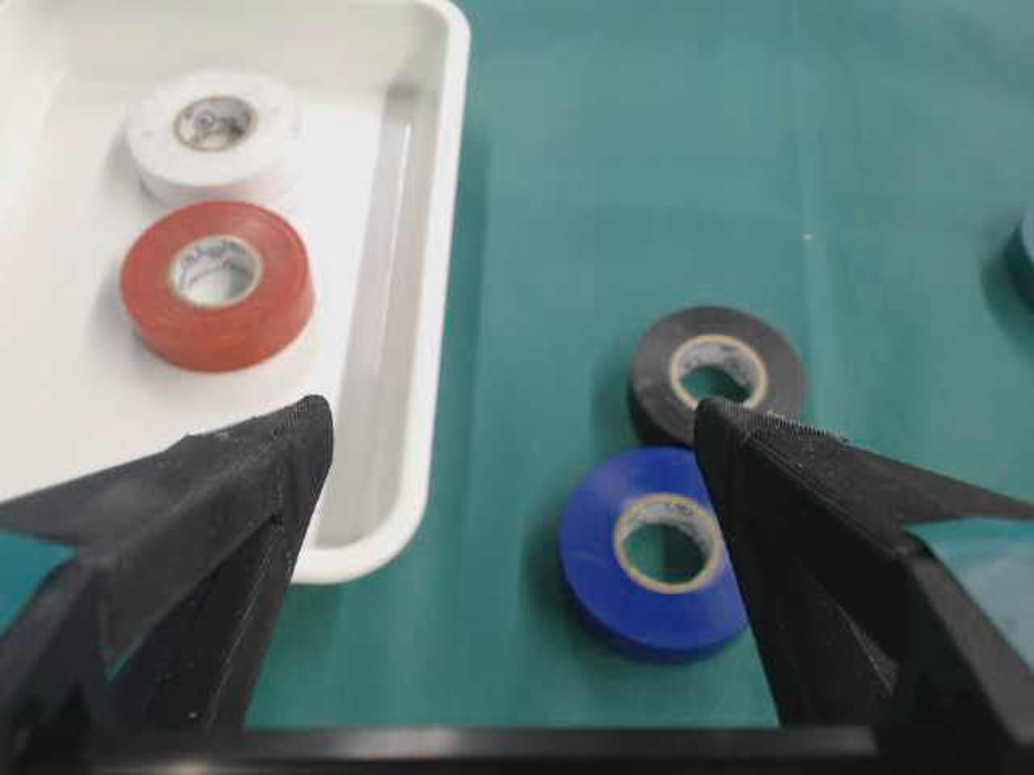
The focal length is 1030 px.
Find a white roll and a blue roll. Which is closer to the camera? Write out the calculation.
White roll: at (217, 136), depth ≈ 47.2 cm
Blue roll: at (655, 620), depth ≈ 34.2 cm
Depths: 34.2 < 47.2
Closer: blue roll
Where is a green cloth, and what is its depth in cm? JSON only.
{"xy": [813, 165], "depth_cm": 48.4}
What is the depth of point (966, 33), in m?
0.538
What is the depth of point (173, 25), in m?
0.487
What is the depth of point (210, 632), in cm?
13.1
